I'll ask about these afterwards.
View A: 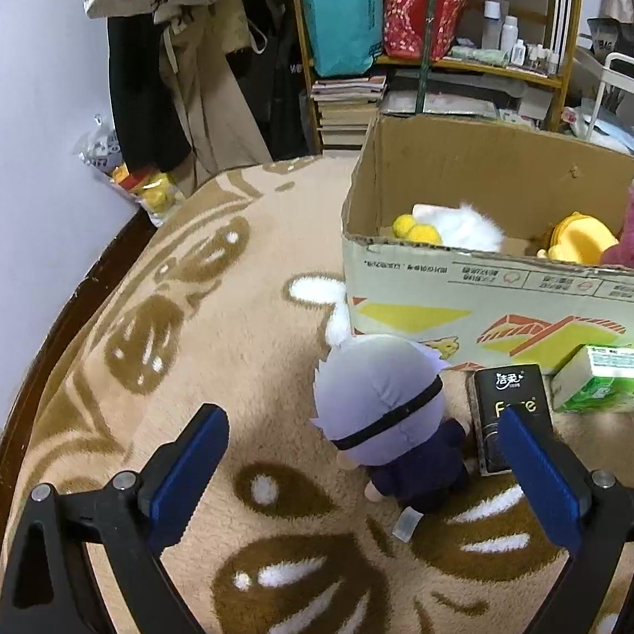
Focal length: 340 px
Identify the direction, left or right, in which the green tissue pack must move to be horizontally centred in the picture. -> Left
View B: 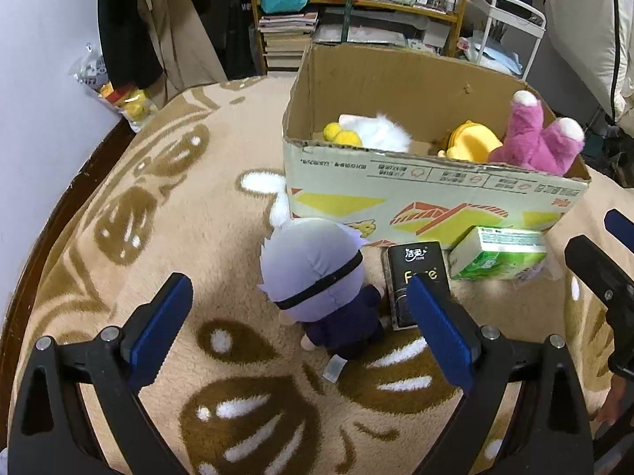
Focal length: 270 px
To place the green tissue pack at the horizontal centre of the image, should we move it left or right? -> Left
